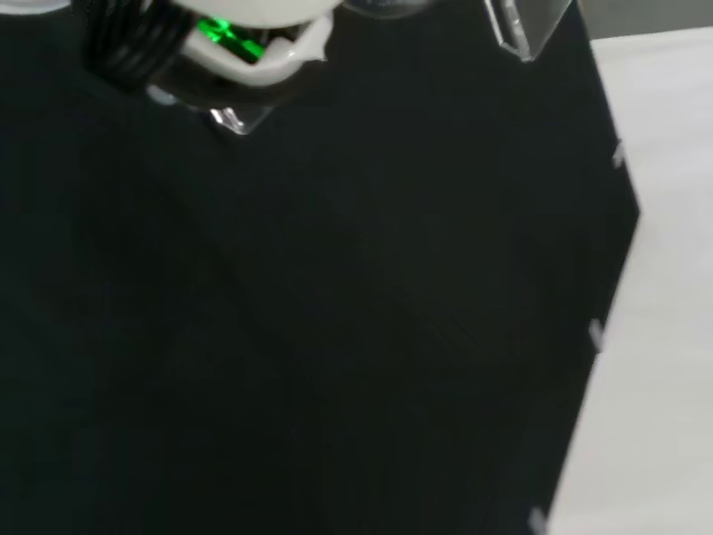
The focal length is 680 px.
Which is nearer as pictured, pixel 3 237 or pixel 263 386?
pixel 3 237

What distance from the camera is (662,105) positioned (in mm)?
1145

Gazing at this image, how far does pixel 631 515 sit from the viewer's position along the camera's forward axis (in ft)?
2.33

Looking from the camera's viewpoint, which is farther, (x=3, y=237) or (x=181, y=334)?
(x=181, y=334)

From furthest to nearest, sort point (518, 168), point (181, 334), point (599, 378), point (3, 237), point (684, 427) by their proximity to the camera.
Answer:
point (599, 378) → point (684, 427) → point (518, 168) → point (181, 334) → point (3, 237)

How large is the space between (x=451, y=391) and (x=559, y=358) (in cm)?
23.3

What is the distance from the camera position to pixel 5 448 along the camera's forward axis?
11.84 inches

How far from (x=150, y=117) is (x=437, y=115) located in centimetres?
29.1

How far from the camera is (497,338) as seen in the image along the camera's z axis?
662 mm

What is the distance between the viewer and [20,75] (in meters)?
0.31

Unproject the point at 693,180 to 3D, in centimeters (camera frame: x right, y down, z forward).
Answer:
(49.0, -13.0, 100.8)

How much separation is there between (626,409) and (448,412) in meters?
0.32

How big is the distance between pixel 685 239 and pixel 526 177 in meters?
0.35

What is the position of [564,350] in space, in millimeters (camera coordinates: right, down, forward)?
(235, 95, 786)

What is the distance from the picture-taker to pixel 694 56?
3.946 ft

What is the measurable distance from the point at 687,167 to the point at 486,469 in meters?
0.64

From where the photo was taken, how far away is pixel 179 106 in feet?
1.24

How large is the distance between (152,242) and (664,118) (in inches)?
39.38

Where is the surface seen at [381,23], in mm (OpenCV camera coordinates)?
(17, -189, 527)

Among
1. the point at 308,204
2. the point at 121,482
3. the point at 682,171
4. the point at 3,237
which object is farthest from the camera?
the point at 682,171

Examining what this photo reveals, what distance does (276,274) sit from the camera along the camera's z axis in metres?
0.43

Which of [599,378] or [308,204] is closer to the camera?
[308,204]

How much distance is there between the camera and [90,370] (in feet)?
1.09
